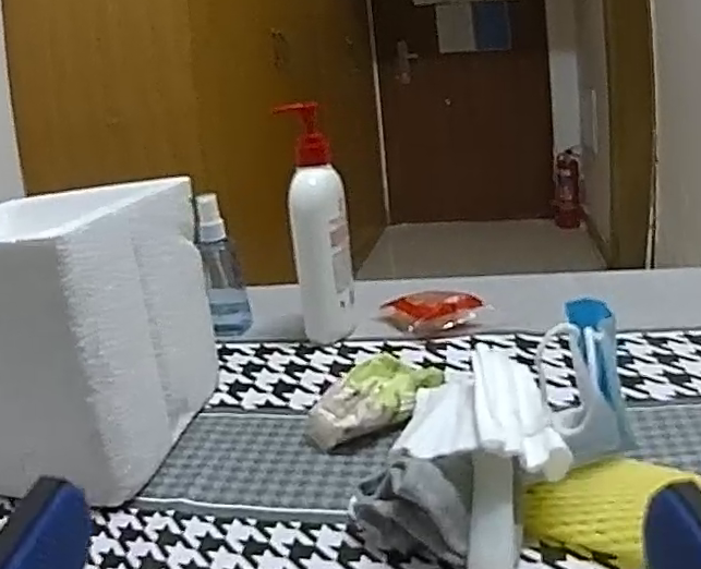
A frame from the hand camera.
which of pixel (529, 94) and pixel (213, 43) does the camera see from farther away
Format: JSON
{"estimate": "pixel (529, 94)"}
Taking depth into account, what's the distance between pixel (213, 43) and pixel (216, 252), in metres? Format: JSON
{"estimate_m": 1.257}
Which one is less deep in the scene, pixel (216, 252) or pixel (410, 564)? Format: JSON
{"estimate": "pixel (410, 564)"}
is pixel (317, 3) more distant from the lens than pixel (105, 349)
Format: JSON
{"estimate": true}
